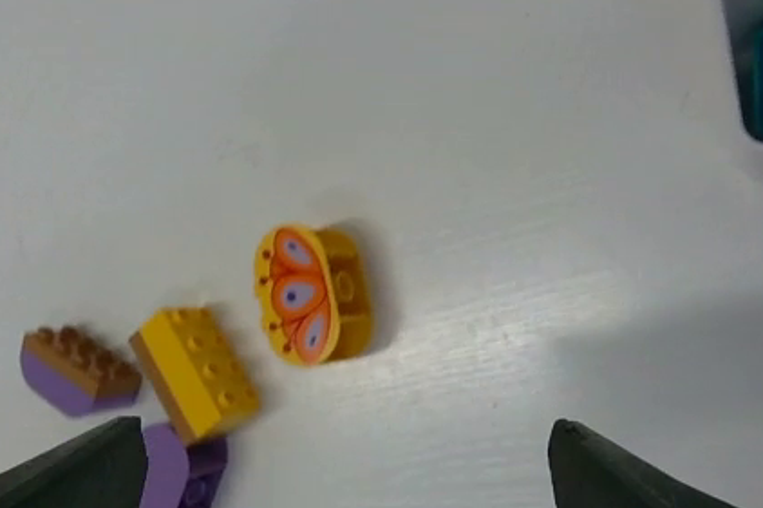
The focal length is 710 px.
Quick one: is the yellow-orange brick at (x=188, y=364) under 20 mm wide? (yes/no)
no
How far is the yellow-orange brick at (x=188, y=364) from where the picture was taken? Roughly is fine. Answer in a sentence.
I'd say 339 mm.
